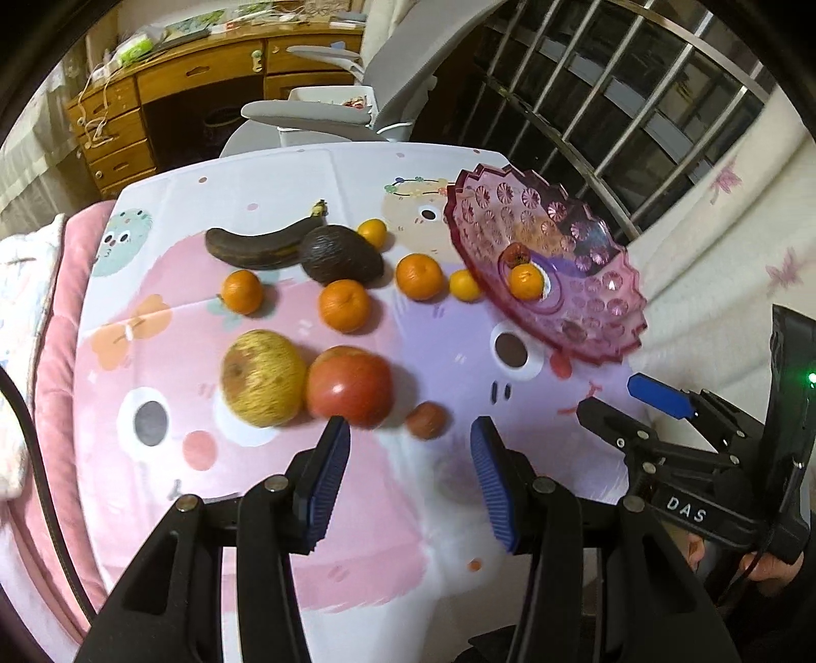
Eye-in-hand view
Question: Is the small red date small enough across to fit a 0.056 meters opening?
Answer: yes

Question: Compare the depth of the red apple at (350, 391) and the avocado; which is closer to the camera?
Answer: the red apple

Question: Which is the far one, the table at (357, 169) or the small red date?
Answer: the table

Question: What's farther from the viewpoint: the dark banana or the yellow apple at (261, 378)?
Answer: the dark banana

